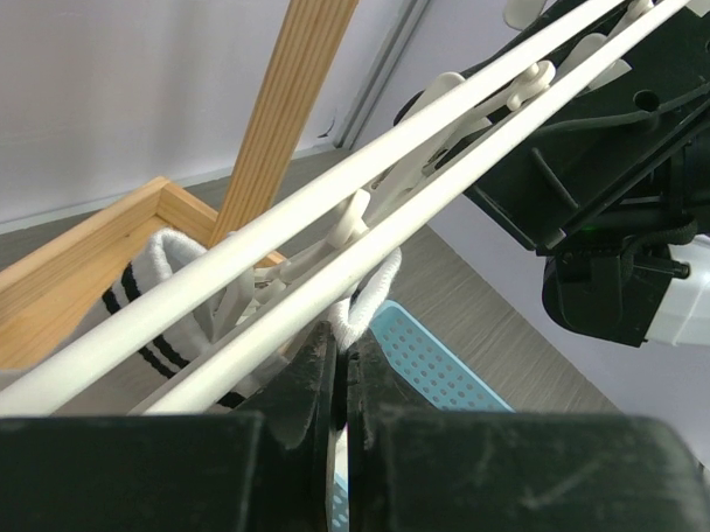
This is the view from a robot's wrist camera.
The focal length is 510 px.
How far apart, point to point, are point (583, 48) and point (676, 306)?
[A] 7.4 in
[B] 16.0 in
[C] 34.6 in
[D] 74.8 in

A

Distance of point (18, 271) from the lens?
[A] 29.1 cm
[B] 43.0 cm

B

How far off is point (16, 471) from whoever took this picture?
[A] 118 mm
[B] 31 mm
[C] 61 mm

B

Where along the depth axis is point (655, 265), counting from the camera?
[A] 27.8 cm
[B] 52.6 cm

A

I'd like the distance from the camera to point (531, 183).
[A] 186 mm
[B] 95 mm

A

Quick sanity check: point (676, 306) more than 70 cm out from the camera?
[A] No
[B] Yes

A

